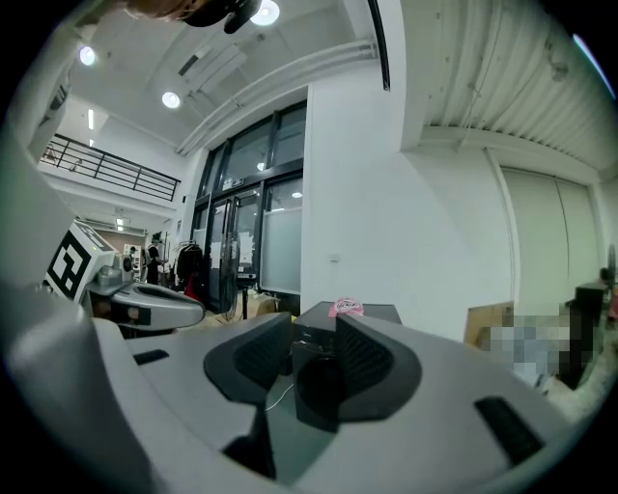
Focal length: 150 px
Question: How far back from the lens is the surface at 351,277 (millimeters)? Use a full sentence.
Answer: From the viewpoint of this photo, the surface at 351,277 is 1380 millimeters away.

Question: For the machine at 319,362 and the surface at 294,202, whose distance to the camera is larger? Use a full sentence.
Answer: Between the surface at 294,202 and the machine at 319,362, the one that lies farther from the camera is the surface at 294,202.

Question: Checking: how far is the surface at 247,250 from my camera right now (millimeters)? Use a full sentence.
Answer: The estimated depth of the surface at 247,250 from the camera is 2352 millimeters.

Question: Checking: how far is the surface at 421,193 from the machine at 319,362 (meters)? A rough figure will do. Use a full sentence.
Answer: The segment joining the surface at 421,193 and the machine at 319,362 has a length of 1.61 meters.

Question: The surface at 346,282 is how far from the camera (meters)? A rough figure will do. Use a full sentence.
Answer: From where the picture was taken, the surface at 346,282 is about 1.40 meters away.

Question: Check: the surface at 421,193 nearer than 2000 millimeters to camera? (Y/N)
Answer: Y

